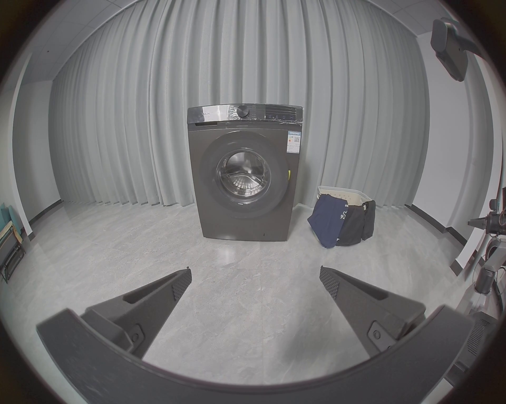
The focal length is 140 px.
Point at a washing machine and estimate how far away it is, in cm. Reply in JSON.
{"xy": [245, 147], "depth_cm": 64.9}
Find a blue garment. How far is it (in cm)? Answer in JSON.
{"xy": [327, 218], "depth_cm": 76.9}
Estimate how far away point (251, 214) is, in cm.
78.6
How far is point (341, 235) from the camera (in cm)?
81.5
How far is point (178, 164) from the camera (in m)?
1.21
